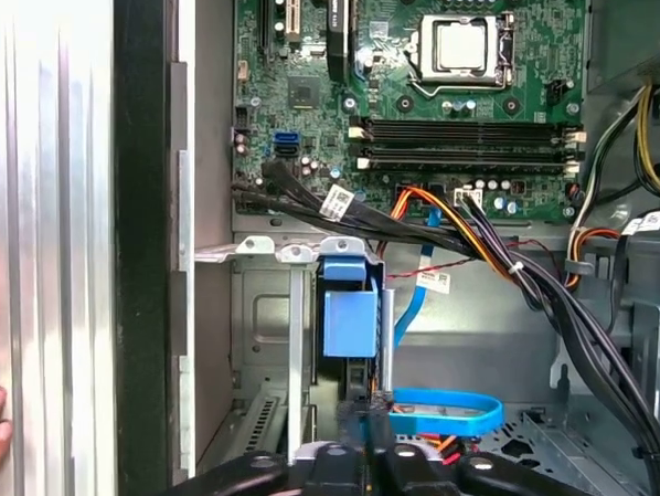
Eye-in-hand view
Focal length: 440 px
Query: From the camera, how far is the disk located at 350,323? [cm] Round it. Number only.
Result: 17
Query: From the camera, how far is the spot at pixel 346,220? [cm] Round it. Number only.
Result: 24
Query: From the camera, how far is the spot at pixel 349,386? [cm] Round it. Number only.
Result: 18
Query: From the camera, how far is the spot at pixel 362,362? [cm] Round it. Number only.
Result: 18
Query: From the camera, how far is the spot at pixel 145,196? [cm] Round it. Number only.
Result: 15
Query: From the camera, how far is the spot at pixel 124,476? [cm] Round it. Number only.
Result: 16
